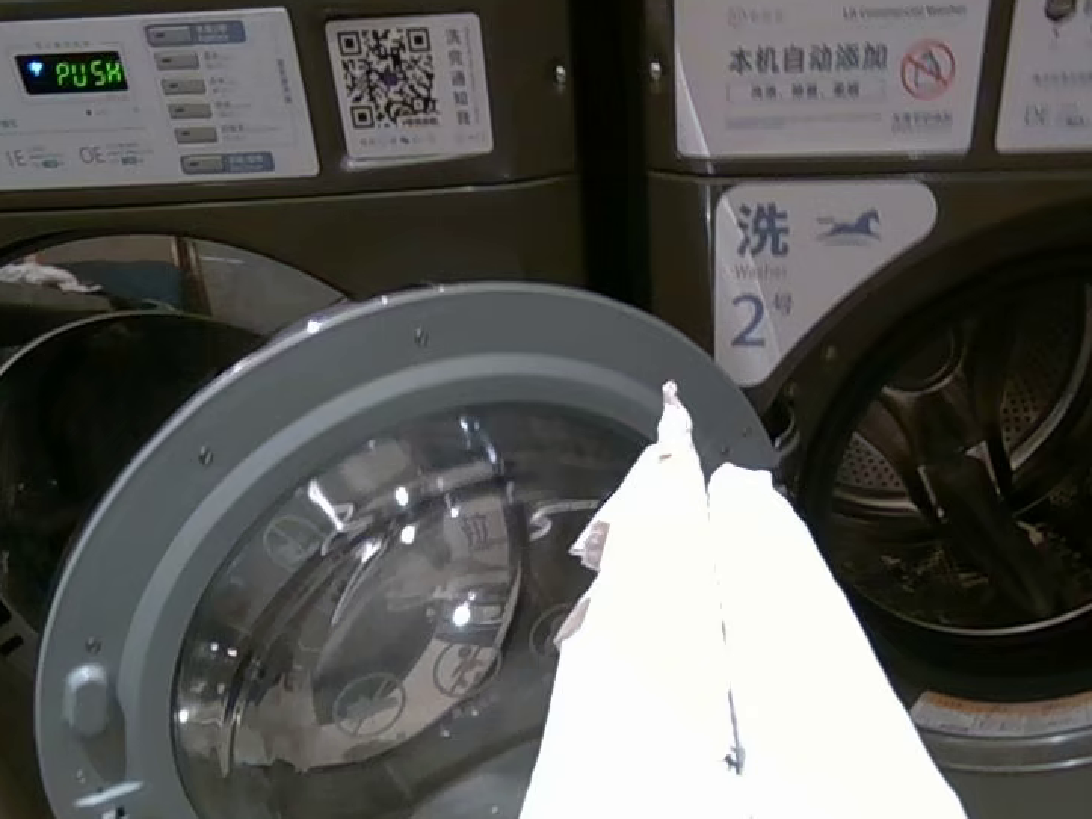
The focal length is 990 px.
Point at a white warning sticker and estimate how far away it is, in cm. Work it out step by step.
Position in the image: (825, 65)
Edge pixels: (674, 68), (979, 68)
Size in the image = 979 − 674 = 305 px
Physical size ≈ 19.4 cm
Depth = focal length × physical size / size in the image = 990 × 19.4 / 305 = 63.0 cm
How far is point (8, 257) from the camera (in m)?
0.734
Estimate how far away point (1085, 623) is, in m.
1.018
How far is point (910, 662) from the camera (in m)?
0.975
